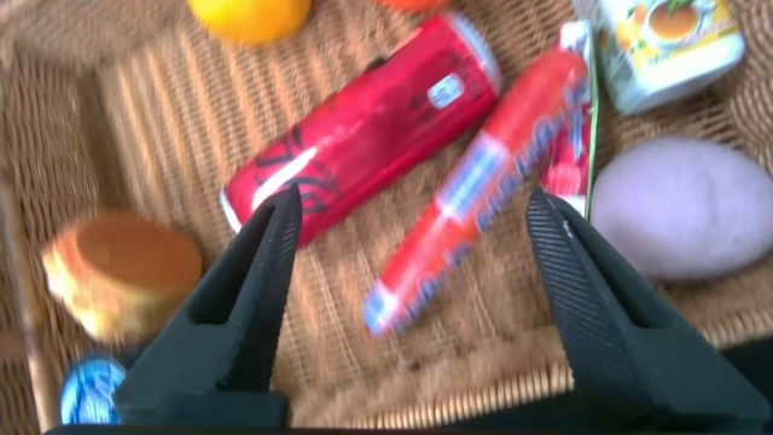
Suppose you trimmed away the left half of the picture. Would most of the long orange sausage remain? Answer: yes
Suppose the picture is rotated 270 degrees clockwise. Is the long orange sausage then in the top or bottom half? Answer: top
